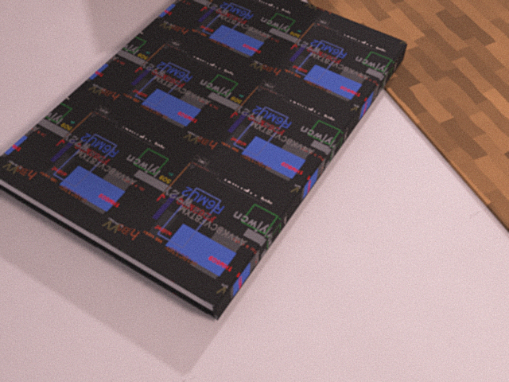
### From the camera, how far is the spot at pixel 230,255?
~250mm

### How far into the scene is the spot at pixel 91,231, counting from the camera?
~256mm

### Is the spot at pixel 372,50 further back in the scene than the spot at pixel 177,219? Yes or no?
yes

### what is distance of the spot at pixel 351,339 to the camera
~245mm

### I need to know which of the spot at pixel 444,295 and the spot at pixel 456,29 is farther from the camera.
the spot at pixel 456,29

